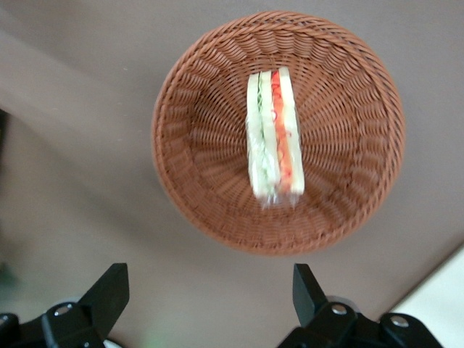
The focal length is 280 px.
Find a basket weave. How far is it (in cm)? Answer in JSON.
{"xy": [349, 104], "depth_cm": 34.6}
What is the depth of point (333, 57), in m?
0.306
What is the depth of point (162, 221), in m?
0.457
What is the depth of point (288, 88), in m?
0.309
